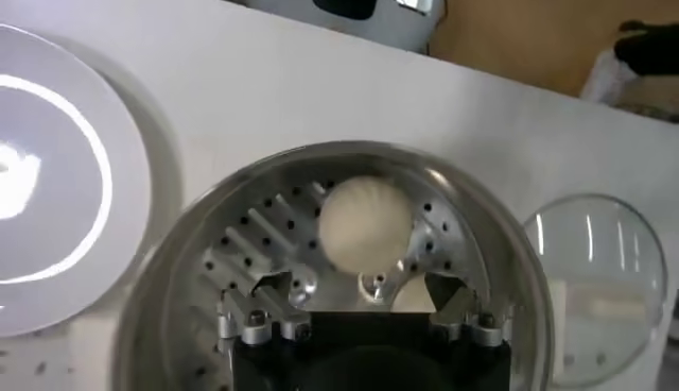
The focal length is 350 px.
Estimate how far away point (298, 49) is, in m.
0.419
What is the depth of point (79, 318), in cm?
39.9
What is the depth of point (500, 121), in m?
0.475
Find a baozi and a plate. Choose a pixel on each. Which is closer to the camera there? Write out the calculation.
Baozi: pixel (366, 223), depth ≈ 25.2 cm
Plate: pixel (53, 213), depth ≈ 38.2 cm
Depths: 25.2 < 38.2
Closer to the camera: baozi
